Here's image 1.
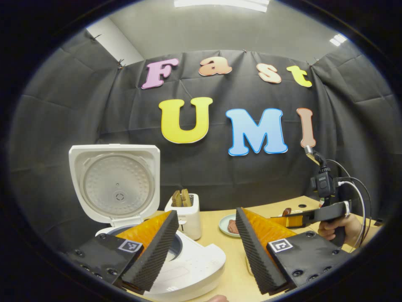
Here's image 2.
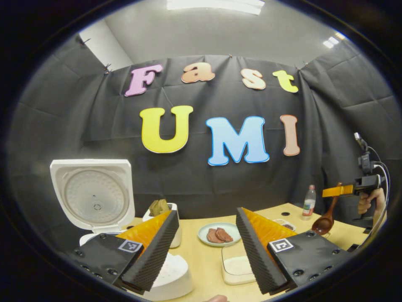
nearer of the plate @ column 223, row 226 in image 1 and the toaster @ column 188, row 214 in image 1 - the toaster
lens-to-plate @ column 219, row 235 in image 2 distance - 509 millimeters
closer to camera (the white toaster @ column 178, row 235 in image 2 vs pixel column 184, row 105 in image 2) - the white toaster @ column 178, row 235 in image 2
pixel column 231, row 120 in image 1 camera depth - 765 millimeters
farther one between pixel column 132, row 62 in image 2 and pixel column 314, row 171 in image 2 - pixel column 132, row 62 in image 2
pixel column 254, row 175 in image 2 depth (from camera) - 777 millimeters
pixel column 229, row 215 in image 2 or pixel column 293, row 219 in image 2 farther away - pixel column 229, row 215 in image 2
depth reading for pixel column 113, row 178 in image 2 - 315 millimeters
